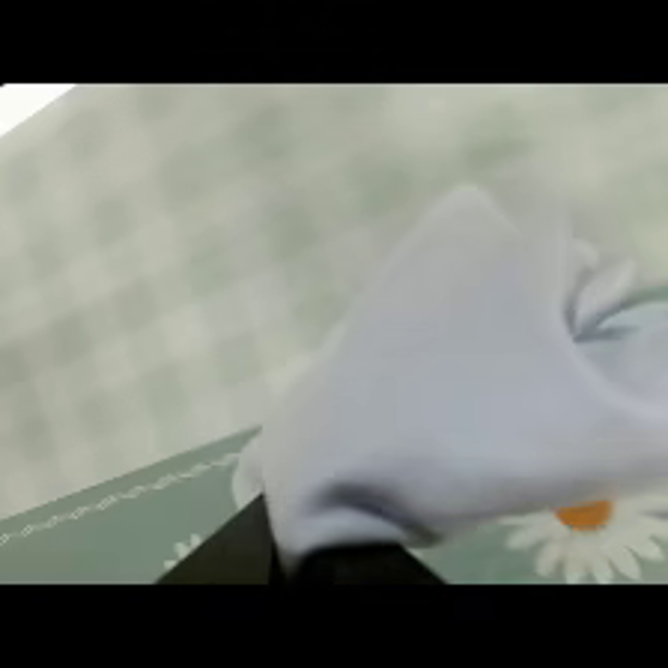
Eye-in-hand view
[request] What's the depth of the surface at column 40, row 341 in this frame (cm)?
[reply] 66.6 cm
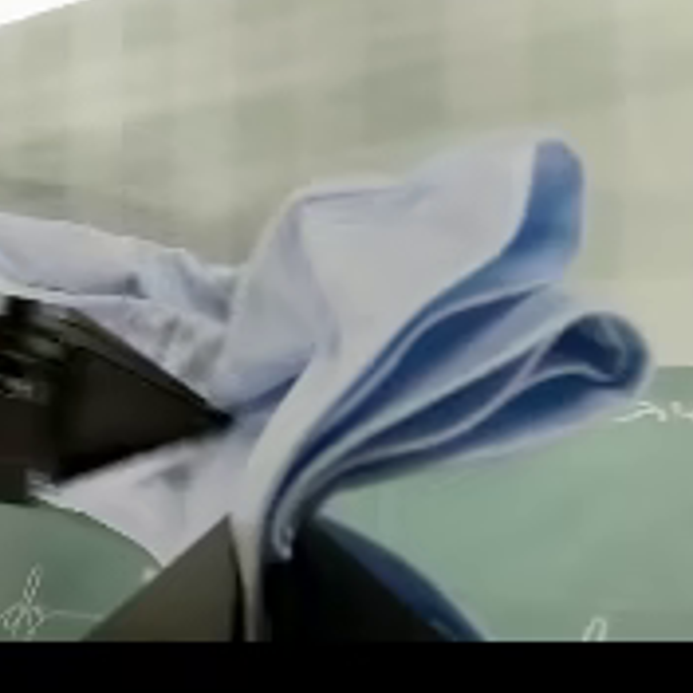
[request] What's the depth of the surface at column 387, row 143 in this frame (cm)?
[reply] 46.5 cm
